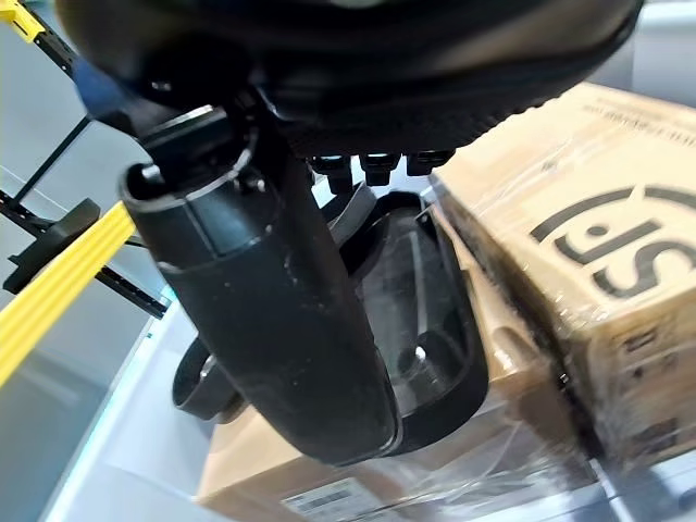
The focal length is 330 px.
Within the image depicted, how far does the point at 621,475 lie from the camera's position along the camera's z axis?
190 mm

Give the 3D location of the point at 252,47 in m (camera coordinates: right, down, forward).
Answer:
(-0.013, -0.031, 0.045)

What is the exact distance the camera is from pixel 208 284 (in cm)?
5.4

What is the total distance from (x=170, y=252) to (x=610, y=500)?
0.895 feet

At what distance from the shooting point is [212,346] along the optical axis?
6.3 cm

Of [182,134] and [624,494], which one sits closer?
[182,134]

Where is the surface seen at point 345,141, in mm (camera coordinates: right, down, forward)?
(0, -25, 64)

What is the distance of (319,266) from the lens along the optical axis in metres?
0.062

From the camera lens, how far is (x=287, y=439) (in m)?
0.081

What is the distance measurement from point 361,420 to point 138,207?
0.066 m

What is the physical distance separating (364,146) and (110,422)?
1.117 ft

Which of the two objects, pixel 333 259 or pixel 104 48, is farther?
pixel 333 259

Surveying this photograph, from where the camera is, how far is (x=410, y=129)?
6.3 centimetres

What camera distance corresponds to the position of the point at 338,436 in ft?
0.267

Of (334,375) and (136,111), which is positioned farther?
(334,375)

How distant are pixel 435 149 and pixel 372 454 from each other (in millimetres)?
79

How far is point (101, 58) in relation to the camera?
45mm

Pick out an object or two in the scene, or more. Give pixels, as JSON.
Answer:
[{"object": "taped cardboard box", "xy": [594, 216]}]
